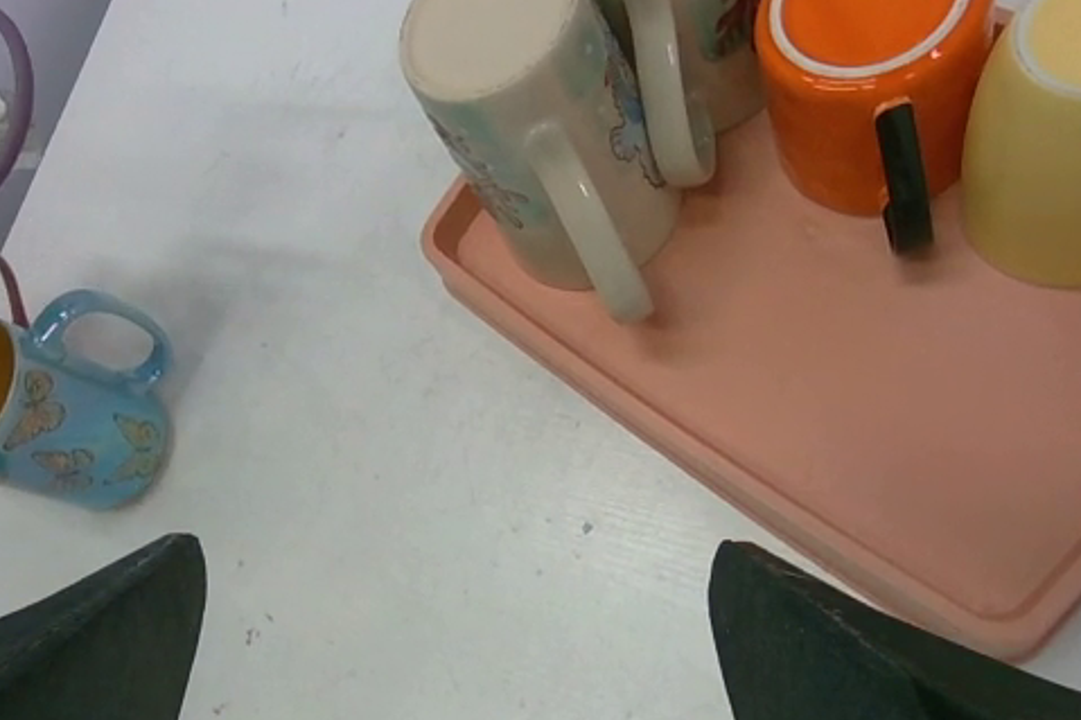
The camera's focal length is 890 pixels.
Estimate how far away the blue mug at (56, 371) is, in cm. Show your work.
Actual span ≈ 11.2 cm
Opposite edges: (24, 488), (78, 292)
Span in the image = √((78 - 24)² + (488 - 292)²) = 203 px
Distance from the camera = focal length · actual span / span in the image = 890 · 11.2 / 203 = 49.1 cm
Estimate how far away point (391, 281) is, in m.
0.51
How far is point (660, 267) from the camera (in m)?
0.43
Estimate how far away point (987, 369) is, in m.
0.35
